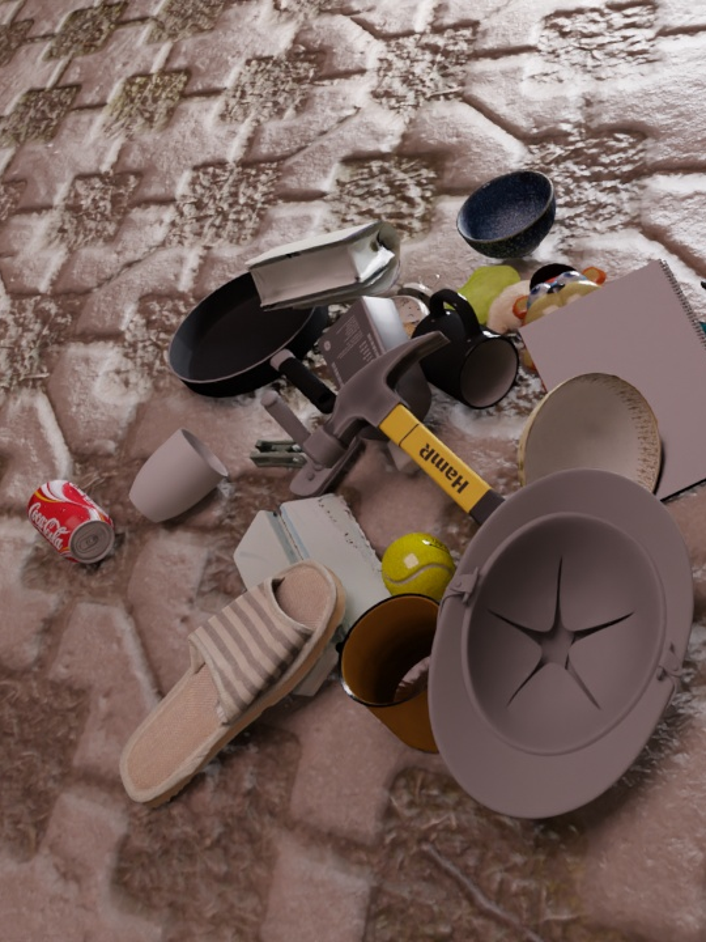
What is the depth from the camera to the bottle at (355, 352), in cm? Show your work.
Edges: (342, 312), (417, 468)
Physical span across the line of sight ≈ 17.4 cm
Span in pixels = √((417 - 342)² + (468 - 312)²) = 173 px
Focal length ≈ 1200 px
Distance from the camera = focal length · physical span / span in pixels = 1200 · 17.4 / 173 = 120.7 cm
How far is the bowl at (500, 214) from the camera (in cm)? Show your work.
Edges: (457, 215), (555, 215)
Physical span across the line of sight ≈ 10.9 cm
Span in pixels = 555 - 457 = 98 px
Distance from the camera = focal length · physical span / span in pixels = 1200 · 10.9 / 98 = 133.5 cm
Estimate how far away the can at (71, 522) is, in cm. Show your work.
Edges: (37, 487), (106, 556)
Physical span across the line of sight ≈ 10.7 cm
Span in pixels = √((106 - 37)² + (556 - 487)²) = 98 px
Distance from the camera = focal length · physical span / span in pixels = 1200 · 10.7 / 98 = 131.0 cm
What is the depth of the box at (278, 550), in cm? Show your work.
Edges: (258, 512), (330, 672)
Physical span across the line of sight ≈ 16.5 cm
Span in pixels = √((330 - 258)² + (672 - 512)²) = 175 px
Distance from the camera = focal length · physical span / span in pixels = 1200 · 16.5 / 175 = 113.1 cm
